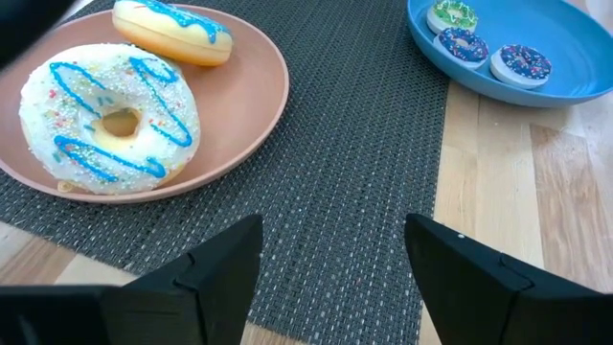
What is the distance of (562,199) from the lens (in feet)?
0.69

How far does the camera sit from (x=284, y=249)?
173mm

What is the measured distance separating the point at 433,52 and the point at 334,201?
0.509 ft

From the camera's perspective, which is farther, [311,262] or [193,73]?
[193,73]

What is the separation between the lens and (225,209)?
7.22 inches

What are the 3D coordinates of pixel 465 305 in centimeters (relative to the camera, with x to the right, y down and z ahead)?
(3.7, 3.1, 7.3)

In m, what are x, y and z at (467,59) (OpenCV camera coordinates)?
(0.134, -0.098, 0.260)

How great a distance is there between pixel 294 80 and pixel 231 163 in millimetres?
111

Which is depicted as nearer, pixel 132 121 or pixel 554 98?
pixel 132 121

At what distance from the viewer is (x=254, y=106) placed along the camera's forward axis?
0.22 meters

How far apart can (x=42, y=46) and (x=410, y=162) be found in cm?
27.0

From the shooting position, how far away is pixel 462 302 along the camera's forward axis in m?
0.07

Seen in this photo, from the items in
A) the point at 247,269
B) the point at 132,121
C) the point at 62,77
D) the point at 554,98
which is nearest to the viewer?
the point at 247,269

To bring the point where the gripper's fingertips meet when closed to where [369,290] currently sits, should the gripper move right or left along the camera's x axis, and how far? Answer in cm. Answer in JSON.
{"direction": "right", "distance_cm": 2.2}

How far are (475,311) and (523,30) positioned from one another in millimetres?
359

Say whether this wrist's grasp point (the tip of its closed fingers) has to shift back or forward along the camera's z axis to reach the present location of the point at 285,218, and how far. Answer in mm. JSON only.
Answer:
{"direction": "forward", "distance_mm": 74}

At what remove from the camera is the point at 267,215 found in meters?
0.18

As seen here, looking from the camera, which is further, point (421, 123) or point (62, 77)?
point (421, 123)

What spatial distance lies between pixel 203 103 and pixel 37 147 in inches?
3.96

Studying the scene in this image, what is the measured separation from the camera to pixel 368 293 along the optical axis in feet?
0.54

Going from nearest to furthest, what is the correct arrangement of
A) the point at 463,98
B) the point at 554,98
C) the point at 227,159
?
the point at 227,159 → the point at 554,98 → the point at 463,98

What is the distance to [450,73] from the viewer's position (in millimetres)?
247

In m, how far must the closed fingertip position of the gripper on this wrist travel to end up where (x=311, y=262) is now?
0.07

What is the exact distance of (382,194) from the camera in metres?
0.20

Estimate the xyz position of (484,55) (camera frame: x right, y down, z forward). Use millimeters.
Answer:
(151, -104, 265)

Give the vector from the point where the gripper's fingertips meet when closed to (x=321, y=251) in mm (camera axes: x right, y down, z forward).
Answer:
(-3, 24, 65)

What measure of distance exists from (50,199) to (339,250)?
170 millimetres
